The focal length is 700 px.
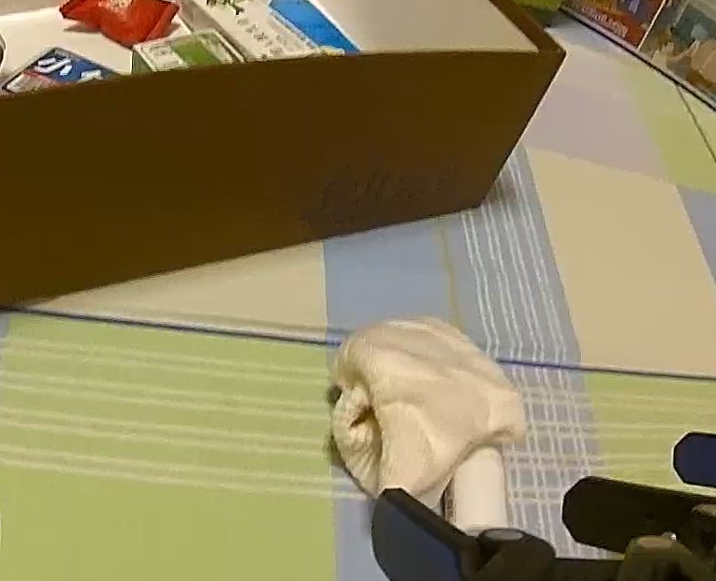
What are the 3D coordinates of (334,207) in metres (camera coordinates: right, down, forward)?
(-0.011, -0.042, 0.348)

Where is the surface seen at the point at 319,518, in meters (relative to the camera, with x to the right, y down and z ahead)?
(-0.014, 0.094, 0.279)

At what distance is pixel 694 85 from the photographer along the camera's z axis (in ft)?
2.065

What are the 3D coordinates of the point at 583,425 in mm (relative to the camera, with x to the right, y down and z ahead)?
(122, 68, 352)

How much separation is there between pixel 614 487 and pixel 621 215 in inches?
12.93

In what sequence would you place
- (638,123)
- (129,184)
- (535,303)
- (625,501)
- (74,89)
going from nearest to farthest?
(625,501) < (74,89) < (129,184) < (535,303) < (638,123)

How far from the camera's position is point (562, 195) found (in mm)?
461

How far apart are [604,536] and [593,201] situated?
32.9cm

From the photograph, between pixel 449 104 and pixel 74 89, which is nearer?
pixel 74 89

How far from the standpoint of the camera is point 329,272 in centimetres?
35.8

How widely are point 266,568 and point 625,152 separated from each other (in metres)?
0.425

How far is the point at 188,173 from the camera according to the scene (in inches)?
10.89

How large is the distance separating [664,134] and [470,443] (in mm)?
422

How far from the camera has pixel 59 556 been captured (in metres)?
0.234

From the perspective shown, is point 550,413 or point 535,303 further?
point 535,303

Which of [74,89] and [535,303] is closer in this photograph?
[74,89]

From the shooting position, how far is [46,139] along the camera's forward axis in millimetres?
224

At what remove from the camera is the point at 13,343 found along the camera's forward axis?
281 millimetres

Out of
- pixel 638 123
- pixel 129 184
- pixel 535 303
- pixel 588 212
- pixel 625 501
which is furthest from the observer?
pixel 638 123

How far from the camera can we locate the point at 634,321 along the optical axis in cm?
41.1

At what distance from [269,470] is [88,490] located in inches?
2.98

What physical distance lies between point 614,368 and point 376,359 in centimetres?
18.5

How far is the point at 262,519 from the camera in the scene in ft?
0.887
